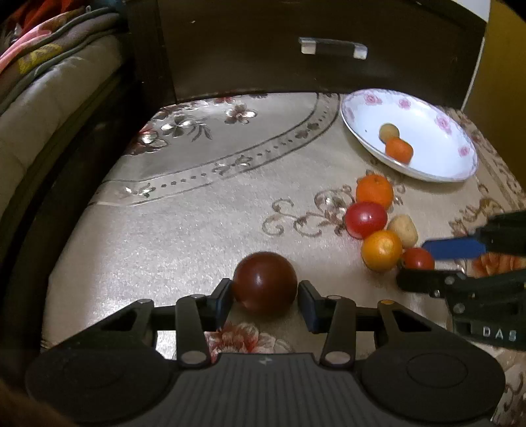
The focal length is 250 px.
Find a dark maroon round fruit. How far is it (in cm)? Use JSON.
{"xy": [265, 282], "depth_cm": 12.9}
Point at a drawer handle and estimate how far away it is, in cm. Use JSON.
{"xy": [311, 46], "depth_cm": 24.5}
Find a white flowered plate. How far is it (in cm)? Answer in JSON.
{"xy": [444, 156], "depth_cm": 23.6}
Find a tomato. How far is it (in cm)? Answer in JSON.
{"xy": [364, 218], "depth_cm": 17.5}
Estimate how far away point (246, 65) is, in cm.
28.1
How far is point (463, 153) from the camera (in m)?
0.22
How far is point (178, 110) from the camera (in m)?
0.31
